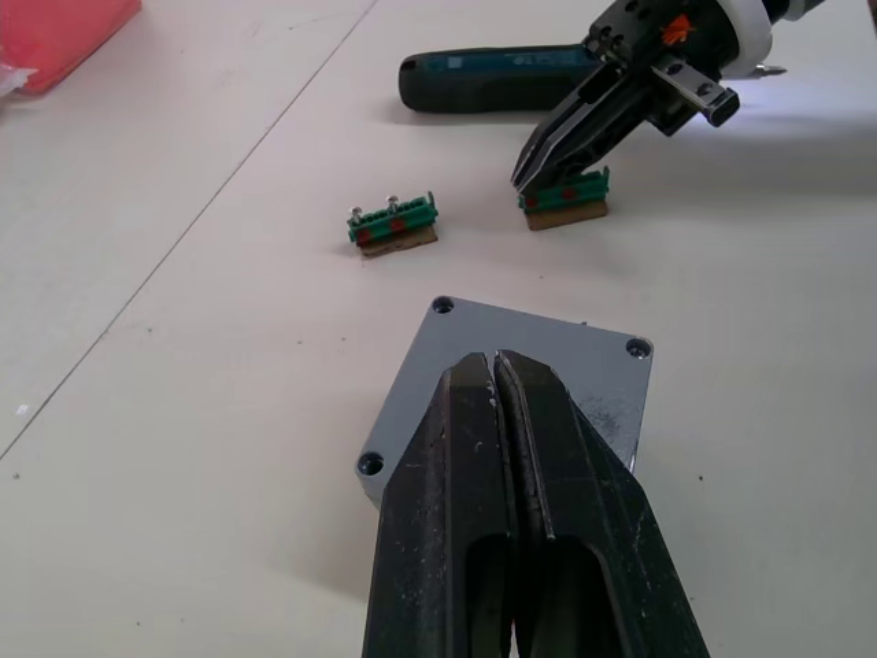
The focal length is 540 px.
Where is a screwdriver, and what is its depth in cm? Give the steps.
Pixel: (528, 78)
Opposite edges: (496, 49), (498, 110)
Size in the image = √((498 - 496)² + (110 - 49)²) = 61 px
Physical size ≈ 3.6 cm
Depth = focal length × physical size / size in the image = 540 × 3.6 / 61 = 31.9 cm
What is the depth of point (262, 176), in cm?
34.7
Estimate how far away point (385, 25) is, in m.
0.458
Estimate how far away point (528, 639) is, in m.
0.064
